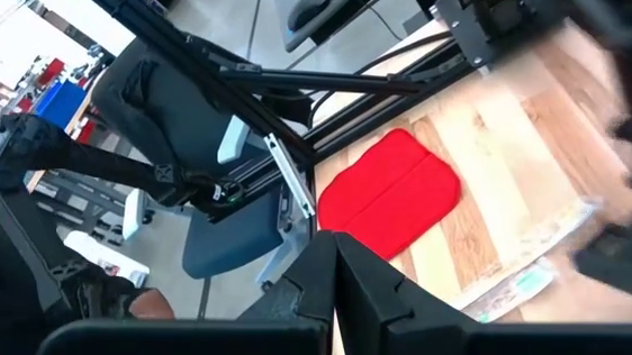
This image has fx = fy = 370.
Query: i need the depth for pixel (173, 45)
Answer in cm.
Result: About 48.6 centimeters.
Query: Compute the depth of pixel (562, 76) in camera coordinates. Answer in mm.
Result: About 445 millimeters.
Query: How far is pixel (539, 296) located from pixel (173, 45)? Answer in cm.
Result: About 51.1 centimeters.
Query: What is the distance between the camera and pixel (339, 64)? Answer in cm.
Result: About 241.8 centimeters.
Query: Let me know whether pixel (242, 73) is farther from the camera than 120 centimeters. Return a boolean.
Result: False
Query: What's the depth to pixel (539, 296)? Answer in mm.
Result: About 339 millimeters.
